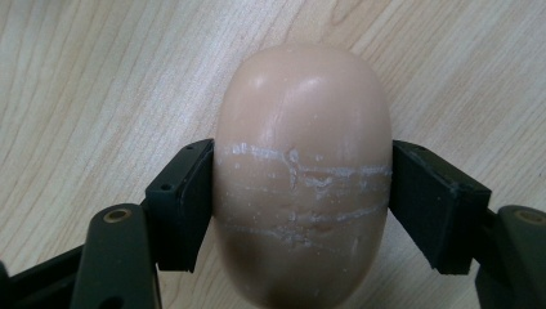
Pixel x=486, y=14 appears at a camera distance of 3.9 inches.
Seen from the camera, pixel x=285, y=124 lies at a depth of 2.7 inches.
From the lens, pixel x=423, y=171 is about 2.9 inches away.
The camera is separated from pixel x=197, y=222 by 3.0 inches.
